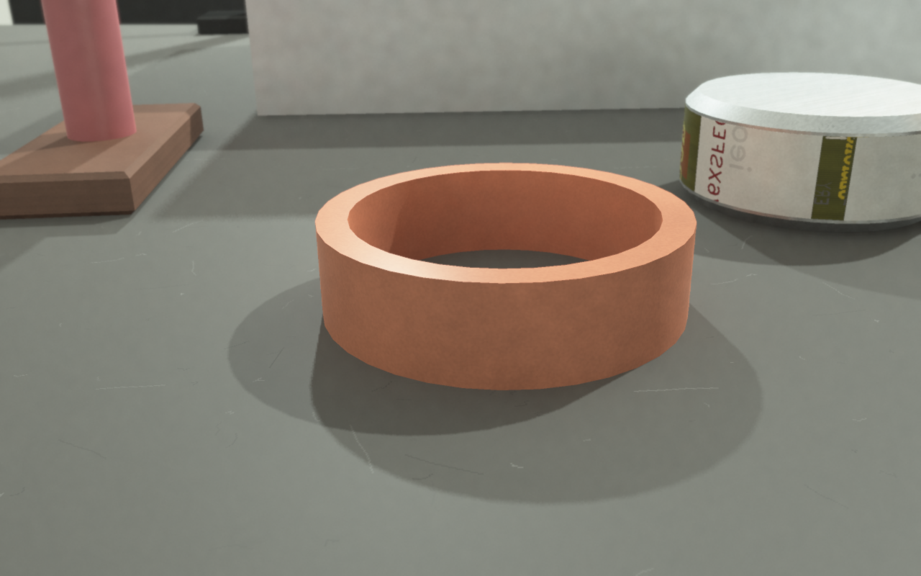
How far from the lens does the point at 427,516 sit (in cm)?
14.5

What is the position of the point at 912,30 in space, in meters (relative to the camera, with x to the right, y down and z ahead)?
(0.218, -0.124, 0.427)

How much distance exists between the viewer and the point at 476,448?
0.163 metres

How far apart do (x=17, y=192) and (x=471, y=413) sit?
19.5 cm

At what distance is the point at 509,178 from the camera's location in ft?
0.824

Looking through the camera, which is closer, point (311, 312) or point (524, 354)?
point (524, 354)

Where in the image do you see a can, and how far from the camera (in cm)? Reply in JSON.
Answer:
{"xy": [806, 150], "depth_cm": 25.6}

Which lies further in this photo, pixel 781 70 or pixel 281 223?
pixel 781 70

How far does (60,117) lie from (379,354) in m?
0.331

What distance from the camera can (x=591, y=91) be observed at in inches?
17.17

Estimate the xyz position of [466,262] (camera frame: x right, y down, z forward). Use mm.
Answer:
(2, -7, 251)

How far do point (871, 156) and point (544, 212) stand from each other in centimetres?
9.5

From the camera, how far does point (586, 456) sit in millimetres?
160

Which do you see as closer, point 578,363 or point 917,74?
point 578,363

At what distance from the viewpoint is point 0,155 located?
1.228 feet

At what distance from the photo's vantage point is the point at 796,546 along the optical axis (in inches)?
5.37

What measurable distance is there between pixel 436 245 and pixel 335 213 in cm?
4.5

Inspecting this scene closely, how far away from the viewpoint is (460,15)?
0.421 m
